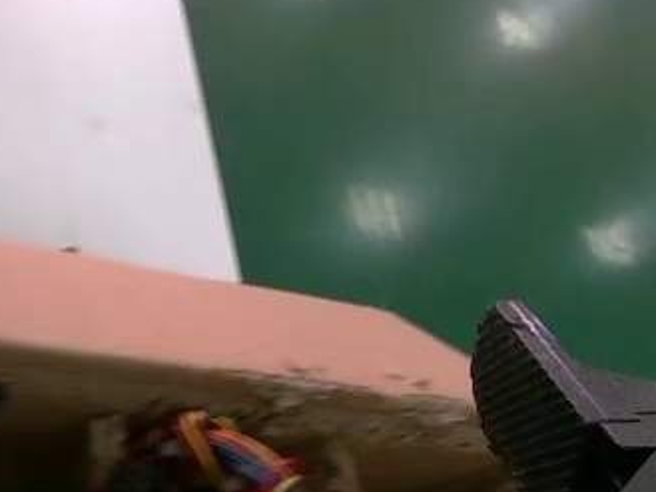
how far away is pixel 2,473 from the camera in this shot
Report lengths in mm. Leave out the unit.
316
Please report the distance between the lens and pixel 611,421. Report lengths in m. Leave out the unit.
0.120
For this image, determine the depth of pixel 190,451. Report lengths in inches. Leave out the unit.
11.5
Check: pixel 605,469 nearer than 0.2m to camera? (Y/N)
Y
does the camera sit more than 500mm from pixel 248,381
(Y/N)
N
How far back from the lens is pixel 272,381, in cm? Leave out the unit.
32.5
